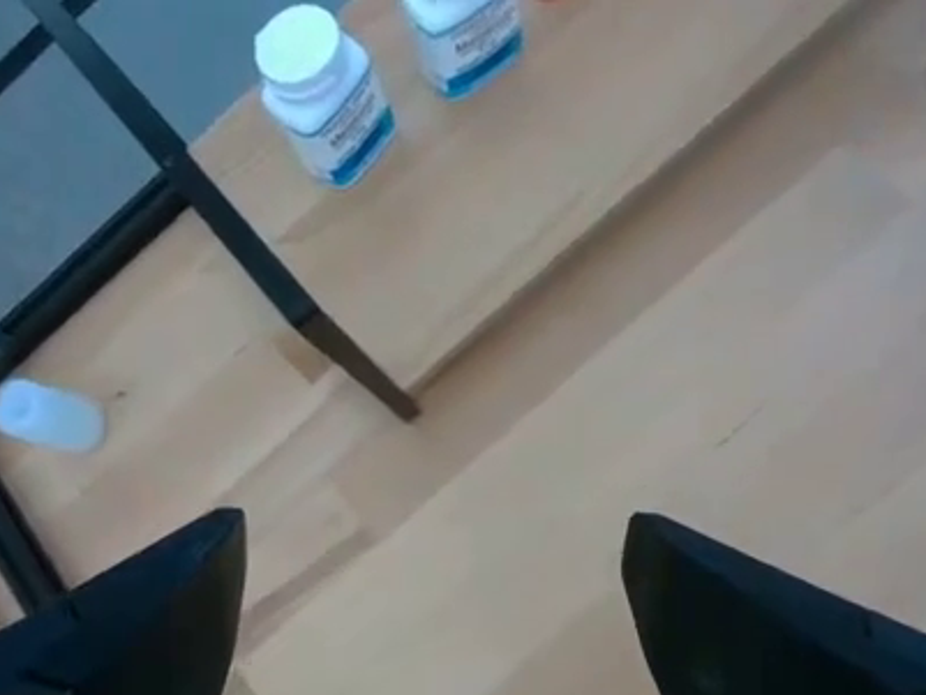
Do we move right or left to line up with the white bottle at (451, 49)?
Right.
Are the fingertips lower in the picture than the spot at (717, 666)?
No.
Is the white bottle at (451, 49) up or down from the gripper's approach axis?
Up.
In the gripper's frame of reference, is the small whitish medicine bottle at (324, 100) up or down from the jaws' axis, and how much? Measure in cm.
7.8 cm up.
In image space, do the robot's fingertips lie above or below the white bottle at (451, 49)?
Below.
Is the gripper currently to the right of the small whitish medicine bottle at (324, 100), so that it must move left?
Yes.
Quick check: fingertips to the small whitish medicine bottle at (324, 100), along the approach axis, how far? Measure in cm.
Around 26.9 cm.
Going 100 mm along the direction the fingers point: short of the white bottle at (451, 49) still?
Yes.
